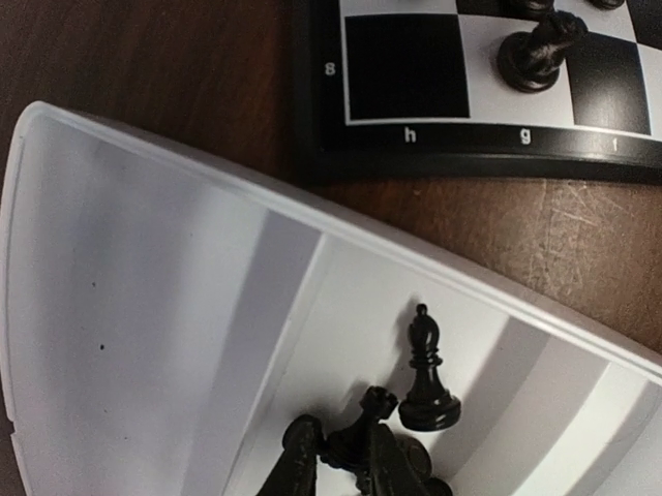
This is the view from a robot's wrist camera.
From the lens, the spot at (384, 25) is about 0.08 m away.
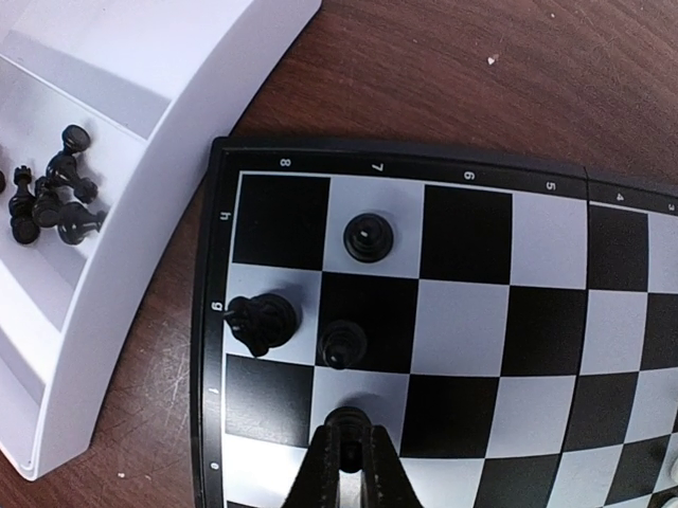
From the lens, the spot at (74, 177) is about 0.13 m away.
